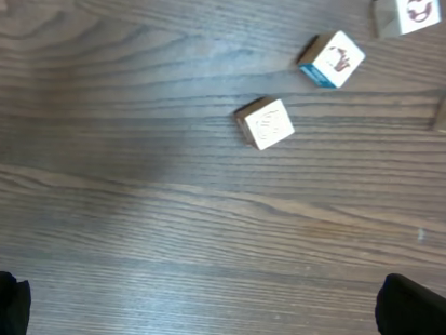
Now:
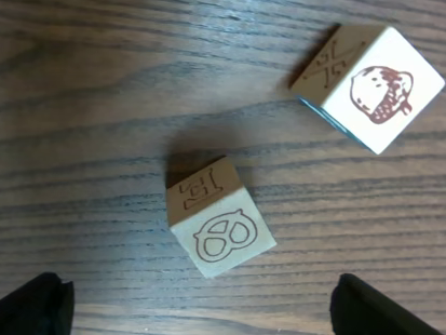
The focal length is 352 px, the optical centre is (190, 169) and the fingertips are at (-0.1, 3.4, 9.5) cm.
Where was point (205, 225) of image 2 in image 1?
[261, 117]
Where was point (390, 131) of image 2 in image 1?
[343, 76]
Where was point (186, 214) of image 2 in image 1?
[252, 112]
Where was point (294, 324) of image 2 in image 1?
[299, 209]
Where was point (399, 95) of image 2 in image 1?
[345, 60]
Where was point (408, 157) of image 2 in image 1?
[356, 105]
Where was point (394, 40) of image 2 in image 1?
[341, 36]
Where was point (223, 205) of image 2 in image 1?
[270, 107]
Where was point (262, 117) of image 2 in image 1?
[284, 78]
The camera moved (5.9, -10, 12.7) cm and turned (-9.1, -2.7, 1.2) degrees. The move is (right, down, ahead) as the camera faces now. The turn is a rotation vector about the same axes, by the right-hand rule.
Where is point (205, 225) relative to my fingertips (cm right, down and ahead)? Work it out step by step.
Same point in image 1: (261, 117)
Lens distortion: small
Without the rotation = (261, 117) rotated by (9.1, 2.7, -1.2) degrees = (280, 55)
Shift in y = 55 - 225 = -170 px
Pixels from centre = 55 - 169 = -114 px
Depth = (focal length * move down - pixels from centre * move ahead) / shift = (352 * (-10) - (-114) * 12.7) / (-170) = (-3520 - (-1447.8)) / (-170) = -2072.2 / (-170) = 12.2 cm
Right of the camera = (x - centre x) * depth / focal length = (205 - 190) * 12.2 / 352 = 0.5 cm
Down from the camera = (y - centre y) * depth / focal length = (225 - 169) * 12.2 / 352 = 1.9 cm
From the fingertips = (right, down, depth) - fingertips = (0.5, 1.9, 12.2) - (-0.1, 3.4, 9.5) = (0.6, -1.5, 2.7) cm
Between the fingers? no
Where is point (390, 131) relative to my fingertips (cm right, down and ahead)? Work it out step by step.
Same point in image 1: (343, 76)
Lens distortion: small
Without the rotation = (343, 76) rotated by (9.1, 2.7, -1.2) degrees = (370, 6)
Shift in y = 6 - 131 = -125 px
Pixels from centre = 6 - 169 = -163 px
Depth = (focal length * move down - pixels from centre * move ahead) / shift = (352 * (-10) - (-163) * 12.7) / (-125) = (-3520 - (-2070.1)) / (-125) = -1449.9 / (-125) = 11.6 cm
Right of the camera = (x - centre x) * depth / focal length = (390 - 190) * 11.6 / 352 = 6.6 cm
Down from the camera = (y - centre y) * depth / focal length = (131 - 169) * 11.6 / 352 = -1.3 cm
From the fingertips = (right, down, depth) - fingertips = (6.6, -1.3, 11.6) - (-0.1, 3.4, 9.5) = (6.7, -4.7, 2.1) cm
Between the fingers? no
